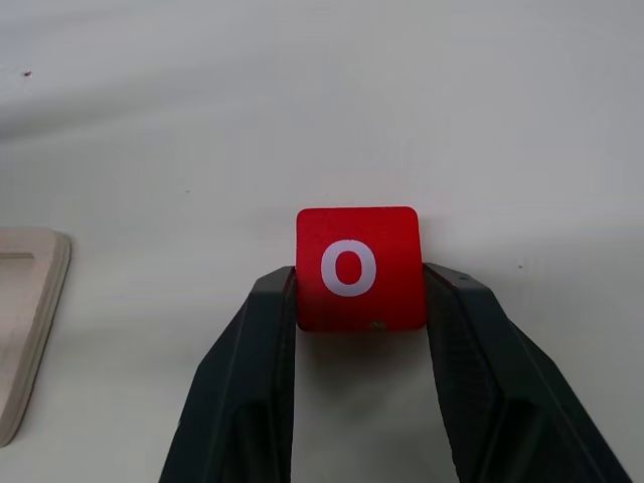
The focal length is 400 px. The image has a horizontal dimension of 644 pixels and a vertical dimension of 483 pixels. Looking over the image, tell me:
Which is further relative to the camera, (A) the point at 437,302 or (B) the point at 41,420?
(B) the point at 41,420

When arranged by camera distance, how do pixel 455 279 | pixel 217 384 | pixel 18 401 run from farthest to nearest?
pixel 18 401
pixel 455 279
pixel 217 384

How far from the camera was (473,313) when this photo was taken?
70 mm

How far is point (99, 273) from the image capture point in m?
0.121

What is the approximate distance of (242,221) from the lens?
0.123 metres

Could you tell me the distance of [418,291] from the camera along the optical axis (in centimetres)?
9.1

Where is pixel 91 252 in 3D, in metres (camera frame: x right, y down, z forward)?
(-0.071, 0.003, 0.124)

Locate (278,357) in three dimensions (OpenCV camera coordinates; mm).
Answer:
(-6, 19, 64)

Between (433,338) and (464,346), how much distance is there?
1.8 centimetres

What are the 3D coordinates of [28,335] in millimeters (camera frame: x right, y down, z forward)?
(-81, 27, 110)

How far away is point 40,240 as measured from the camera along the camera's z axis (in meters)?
0.123

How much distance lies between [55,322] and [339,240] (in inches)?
3.42

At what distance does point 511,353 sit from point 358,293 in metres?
0.036

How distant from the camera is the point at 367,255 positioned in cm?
9.4

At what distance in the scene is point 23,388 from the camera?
10.5 cm

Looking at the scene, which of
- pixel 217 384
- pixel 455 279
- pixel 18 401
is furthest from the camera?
pixel 18 401

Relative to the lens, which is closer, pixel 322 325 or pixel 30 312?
pixel 322 325

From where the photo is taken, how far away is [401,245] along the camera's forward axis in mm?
94

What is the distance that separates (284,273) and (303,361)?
27 mm

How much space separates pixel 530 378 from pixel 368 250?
0.044 meters

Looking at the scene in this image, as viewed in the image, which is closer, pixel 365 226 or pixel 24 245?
pixel 365 226

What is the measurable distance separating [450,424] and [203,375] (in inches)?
1.90

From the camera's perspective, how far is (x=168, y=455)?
54 millimetres
